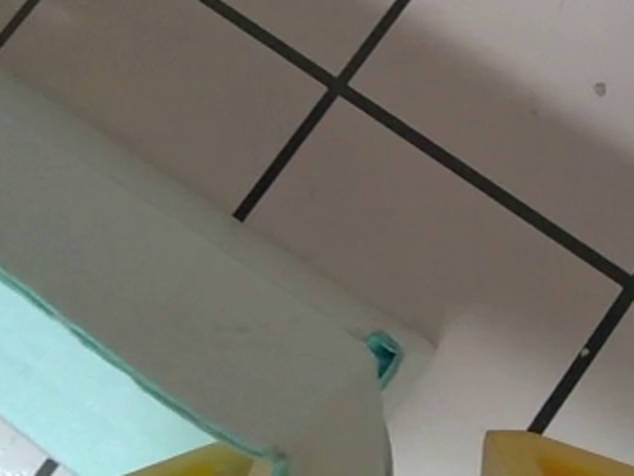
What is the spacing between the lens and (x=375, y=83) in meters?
0.229

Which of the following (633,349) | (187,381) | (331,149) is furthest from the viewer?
(331,149)

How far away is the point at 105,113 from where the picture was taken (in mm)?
242

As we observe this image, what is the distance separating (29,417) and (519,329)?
13.2 cm

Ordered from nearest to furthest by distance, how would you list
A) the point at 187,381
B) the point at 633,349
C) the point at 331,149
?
the point at 187,381 < the point at 633,349 < the point at 331,149

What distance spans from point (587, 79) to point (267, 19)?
0.316ft

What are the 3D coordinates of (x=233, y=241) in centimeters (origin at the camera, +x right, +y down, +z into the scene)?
(-2.4, 0.1, 22.8)

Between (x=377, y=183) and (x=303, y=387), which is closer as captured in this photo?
(x=303, y=387)

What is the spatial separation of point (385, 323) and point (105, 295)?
134mm

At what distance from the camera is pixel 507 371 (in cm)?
20.9

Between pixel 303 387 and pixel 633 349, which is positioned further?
pixel 633 349

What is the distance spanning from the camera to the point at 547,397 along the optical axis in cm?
20.7

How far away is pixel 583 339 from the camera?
0.680 feet

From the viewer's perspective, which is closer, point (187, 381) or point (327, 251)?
point (187, 381)

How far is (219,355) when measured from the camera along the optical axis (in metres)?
0.093

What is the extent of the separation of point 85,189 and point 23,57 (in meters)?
0.164

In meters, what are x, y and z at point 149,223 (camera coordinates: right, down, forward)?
(-0.022, -0.002, 0.107)

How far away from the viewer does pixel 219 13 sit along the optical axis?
24.1 centimetres

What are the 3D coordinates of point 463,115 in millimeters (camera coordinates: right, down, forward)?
(42, -35, 223)

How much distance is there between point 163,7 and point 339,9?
2.19 inches

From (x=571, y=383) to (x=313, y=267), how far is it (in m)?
0.076

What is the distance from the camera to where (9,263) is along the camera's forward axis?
9.0 cm

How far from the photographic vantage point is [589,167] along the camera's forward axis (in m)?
0.214
